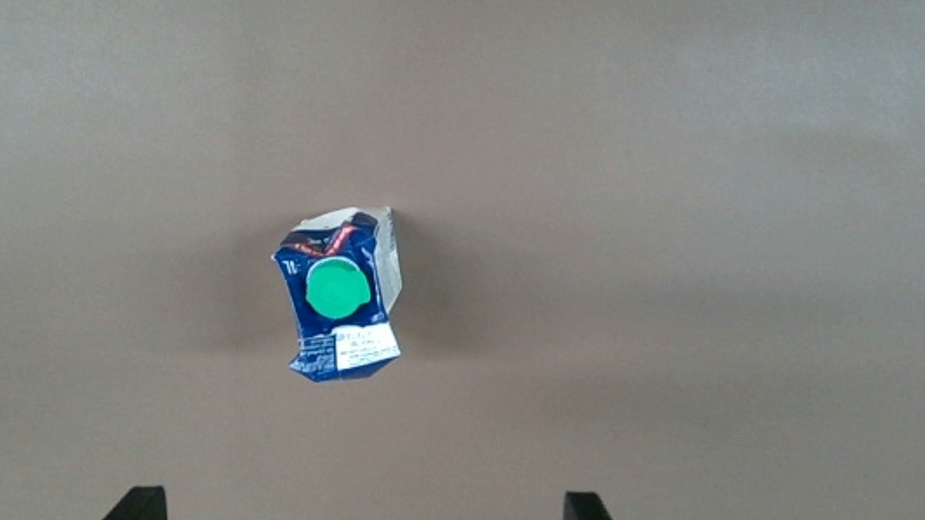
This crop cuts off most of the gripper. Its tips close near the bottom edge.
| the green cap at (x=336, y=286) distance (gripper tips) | 209mm |
